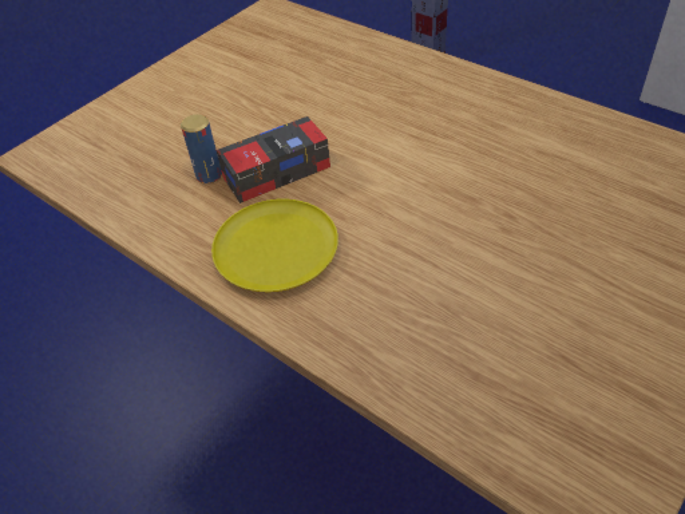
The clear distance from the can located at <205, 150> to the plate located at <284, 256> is 5 inches.
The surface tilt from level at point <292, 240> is 0 deg.
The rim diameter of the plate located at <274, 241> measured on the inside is 9 inches.
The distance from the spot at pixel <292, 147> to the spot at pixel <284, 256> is 9 inches.
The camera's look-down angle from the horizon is 47 deg.
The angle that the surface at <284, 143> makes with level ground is 0 deg.
